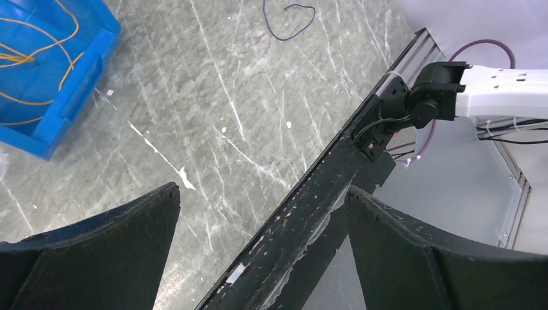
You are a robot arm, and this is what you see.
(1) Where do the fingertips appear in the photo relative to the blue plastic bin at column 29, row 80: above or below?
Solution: Below.
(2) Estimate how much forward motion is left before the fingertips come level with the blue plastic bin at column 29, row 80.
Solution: Approx. 0.159 m.
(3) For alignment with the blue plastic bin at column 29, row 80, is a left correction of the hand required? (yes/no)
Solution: yes
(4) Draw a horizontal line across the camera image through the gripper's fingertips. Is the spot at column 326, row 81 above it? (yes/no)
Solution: Yes.
